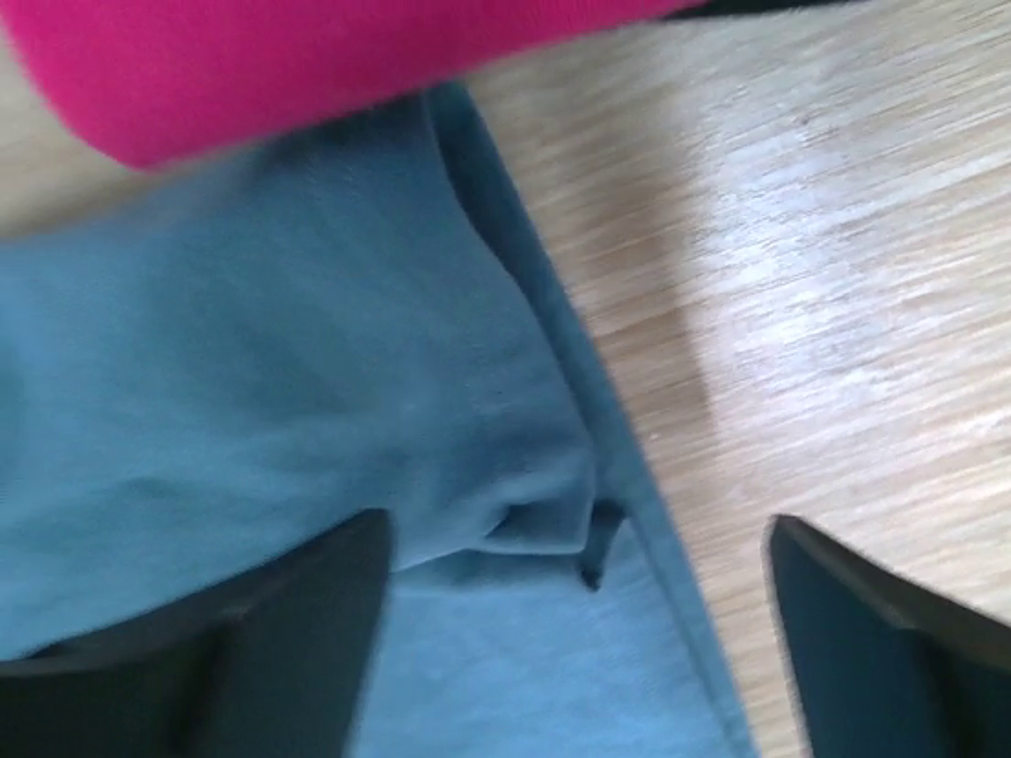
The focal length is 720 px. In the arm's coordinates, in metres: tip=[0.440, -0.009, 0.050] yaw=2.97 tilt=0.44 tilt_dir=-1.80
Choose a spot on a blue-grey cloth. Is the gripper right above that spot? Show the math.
Blue-grey cloth: at (323, 330)
Going straight down, the gripper lands at: (574, 460)
Offset right in the image ~ -0.056 m
Offset up in the image ~ 0.034 m
Image right, in the arm's axes = (cos(yaw), sin(yaw)) = (cos(2.97), sin(2.97)) = (-0.985, 0.171)
Image up, in the arm's axes = (-sin(yaw), cos(yaw)) = (-0.171, -0.985)
Move = offset right * image right + offset up * image up = -0.056 * (-0.985, 0.171) + 0.034 * (-0.171, -0.985) = (0.049, -0.043) m
Target = tip + move = (0.440, -0.009) + (0.049, -0.043) = (0.489, -0.052) m
Distance to move = sqrt(0.049**2 + (-0.043)**2) = 0.065 m
Lined up (within 0.02 m)? 0.065 >= 0.02, so no
